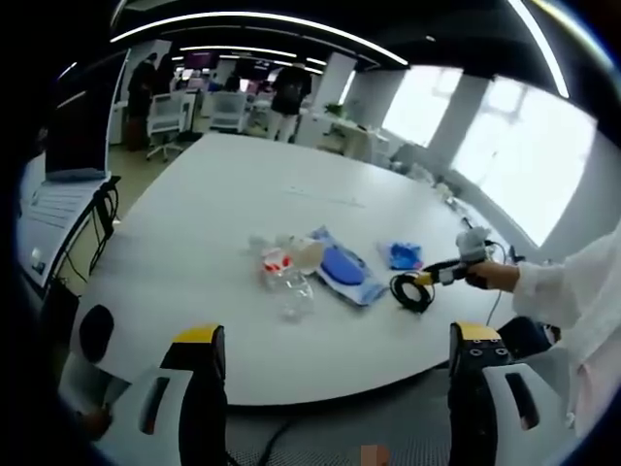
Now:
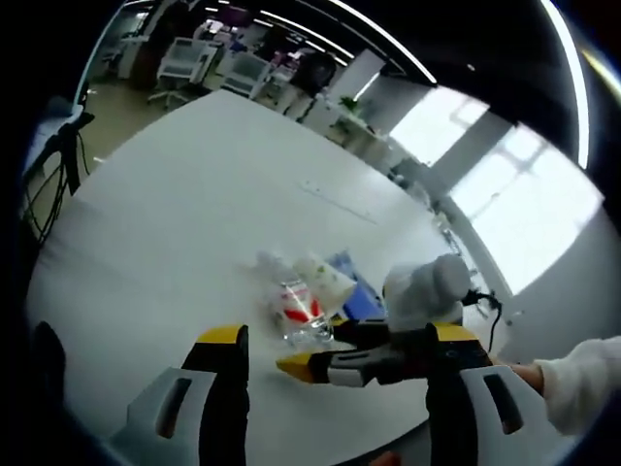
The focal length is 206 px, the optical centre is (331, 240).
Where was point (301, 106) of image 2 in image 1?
[289, 125]
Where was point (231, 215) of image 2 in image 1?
[231, 221]
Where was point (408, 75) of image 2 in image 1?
[381, 65]
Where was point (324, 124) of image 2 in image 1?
[316, 136]
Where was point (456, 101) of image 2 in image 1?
[432, 75]
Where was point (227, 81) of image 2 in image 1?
[214, 121]
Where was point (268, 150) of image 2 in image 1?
[256, 171]
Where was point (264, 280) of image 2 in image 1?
[257, 256]
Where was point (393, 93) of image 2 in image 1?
[374, 87]
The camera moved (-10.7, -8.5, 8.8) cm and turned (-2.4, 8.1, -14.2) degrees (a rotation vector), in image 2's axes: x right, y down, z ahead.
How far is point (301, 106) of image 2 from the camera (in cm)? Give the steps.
Match in image 1: (289, 125)
Lens distortion: too large to triangulate
Depth ≈ 231.5 cm
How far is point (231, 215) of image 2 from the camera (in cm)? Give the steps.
Match in image 1: (231, 221)
Lens distortion: too large to triangulate
Depth ≈ 31.8 cm
